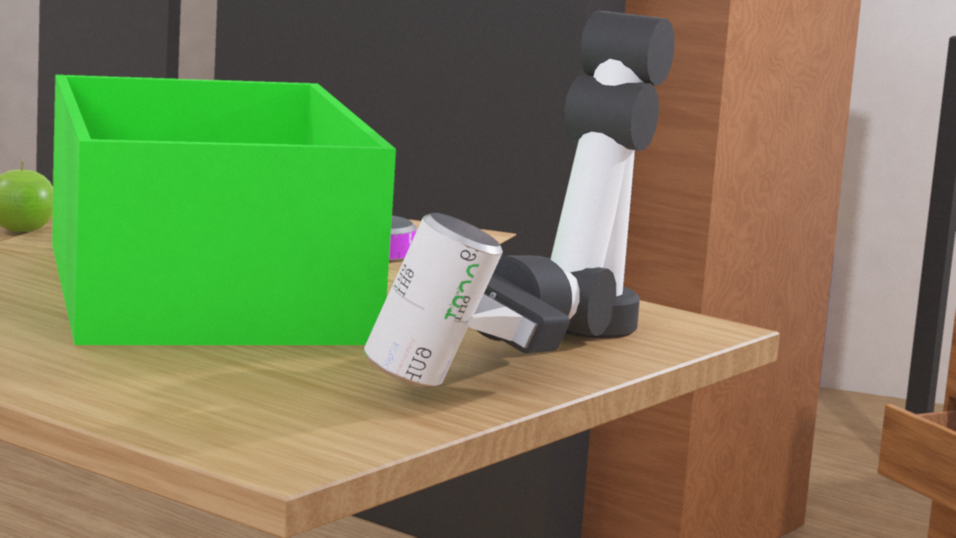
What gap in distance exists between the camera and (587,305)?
5.763ft

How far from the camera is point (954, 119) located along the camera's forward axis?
3.623 m

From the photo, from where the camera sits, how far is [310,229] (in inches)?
66.82

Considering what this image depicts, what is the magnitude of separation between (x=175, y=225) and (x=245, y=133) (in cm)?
38.6

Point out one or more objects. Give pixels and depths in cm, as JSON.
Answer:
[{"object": "can", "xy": [432, 300], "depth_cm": 153.0}]

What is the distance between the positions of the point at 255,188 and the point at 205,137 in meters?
0.371

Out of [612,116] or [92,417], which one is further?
[612,116]

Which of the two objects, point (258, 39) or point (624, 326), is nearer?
point (624, 326)

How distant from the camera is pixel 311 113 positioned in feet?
6.685

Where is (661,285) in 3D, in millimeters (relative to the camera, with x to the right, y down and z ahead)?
(276, 24, 3062)

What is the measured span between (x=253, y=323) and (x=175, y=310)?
6.6 centimetres

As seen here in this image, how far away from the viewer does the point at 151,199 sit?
5.440ft

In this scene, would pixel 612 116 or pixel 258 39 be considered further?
pixel 258 39

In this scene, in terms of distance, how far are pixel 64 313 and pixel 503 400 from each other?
1.386 ft

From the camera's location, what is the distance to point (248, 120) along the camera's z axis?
203.9 centimetres

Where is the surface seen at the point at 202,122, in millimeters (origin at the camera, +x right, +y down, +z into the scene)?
(-275, -146, 2027)

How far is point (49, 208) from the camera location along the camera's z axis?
2.060 m

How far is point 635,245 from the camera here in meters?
3.079
